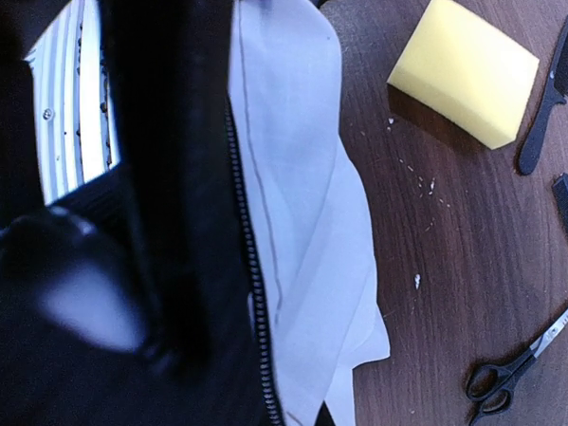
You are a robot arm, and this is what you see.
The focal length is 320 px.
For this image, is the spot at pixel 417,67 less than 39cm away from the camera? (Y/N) Y
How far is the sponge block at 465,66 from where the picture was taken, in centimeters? 16
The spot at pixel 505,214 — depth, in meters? 0.18
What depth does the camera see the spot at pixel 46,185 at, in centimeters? 22
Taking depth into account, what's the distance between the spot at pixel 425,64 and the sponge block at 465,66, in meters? 0.03
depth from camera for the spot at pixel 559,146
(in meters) 0.18
